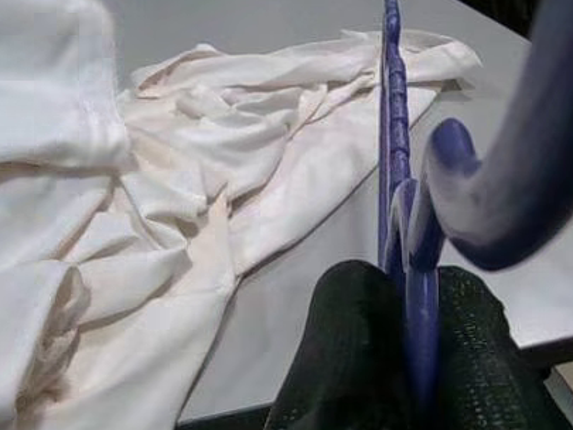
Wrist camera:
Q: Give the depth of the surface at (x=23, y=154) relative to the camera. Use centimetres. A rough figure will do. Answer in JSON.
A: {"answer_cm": 22}
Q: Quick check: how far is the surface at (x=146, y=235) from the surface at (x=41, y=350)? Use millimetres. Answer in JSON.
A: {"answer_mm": 62}
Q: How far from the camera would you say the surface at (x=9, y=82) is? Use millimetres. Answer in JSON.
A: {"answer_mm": 240}
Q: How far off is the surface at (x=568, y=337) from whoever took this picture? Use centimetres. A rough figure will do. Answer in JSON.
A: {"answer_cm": 23}
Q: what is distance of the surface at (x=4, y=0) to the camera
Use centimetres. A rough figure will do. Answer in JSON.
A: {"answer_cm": 24}
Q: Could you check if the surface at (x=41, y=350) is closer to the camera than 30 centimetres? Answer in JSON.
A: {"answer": true}
